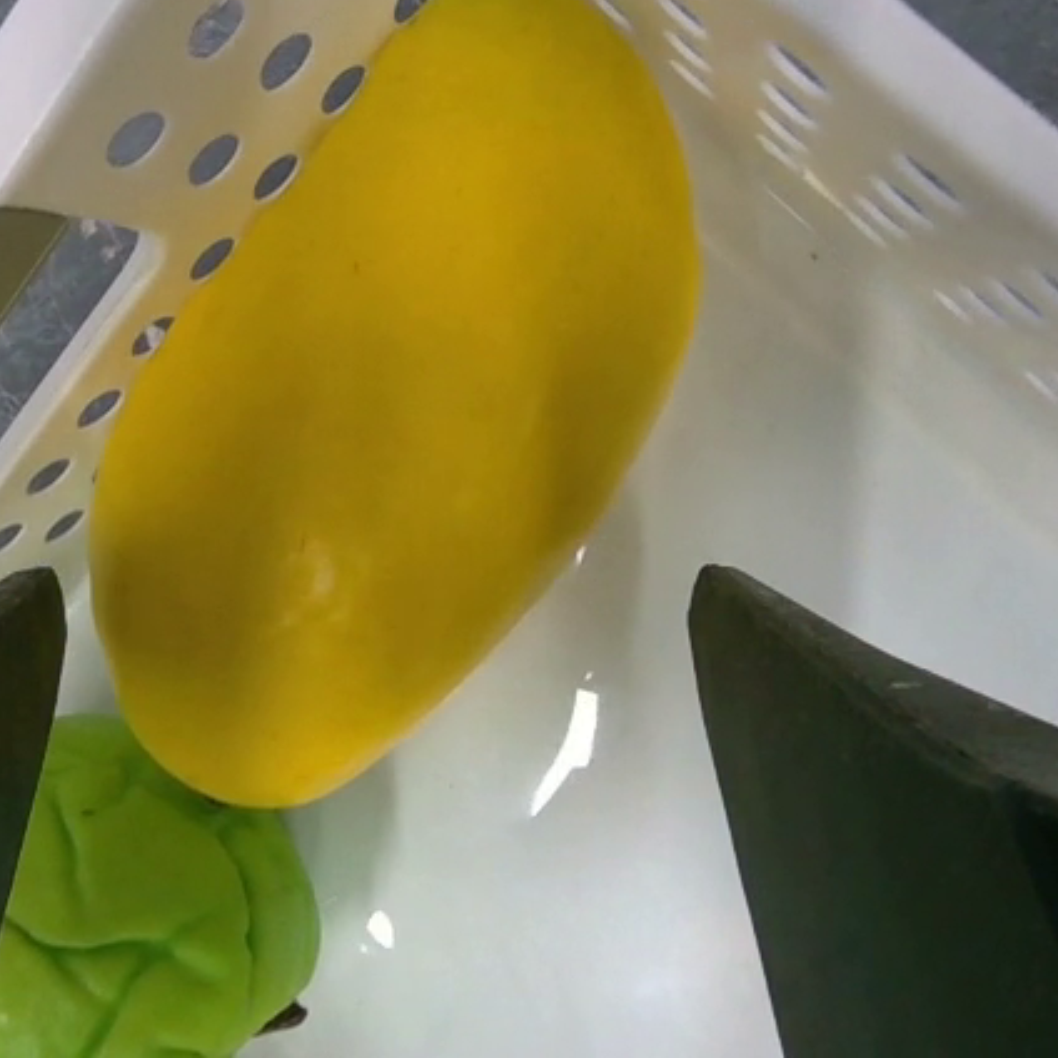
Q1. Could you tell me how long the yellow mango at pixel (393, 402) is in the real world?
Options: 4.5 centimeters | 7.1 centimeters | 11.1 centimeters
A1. 11.1 centimeters

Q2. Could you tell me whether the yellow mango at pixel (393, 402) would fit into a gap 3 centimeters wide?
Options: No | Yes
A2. No

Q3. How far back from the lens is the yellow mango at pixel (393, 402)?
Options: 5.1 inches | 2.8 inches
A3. 5.1 inches

